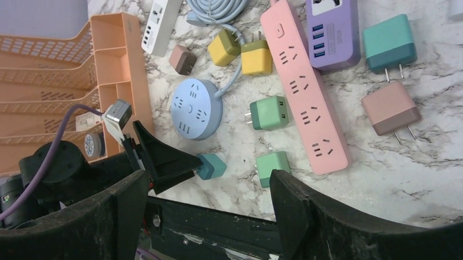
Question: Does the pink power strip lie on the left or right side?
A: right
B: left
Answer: A

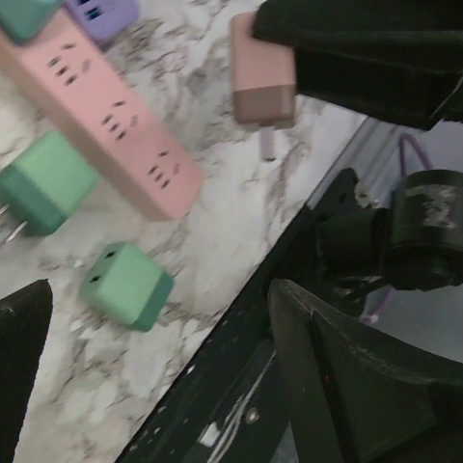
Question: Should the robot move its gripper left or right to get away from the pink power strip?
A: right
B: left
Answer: A

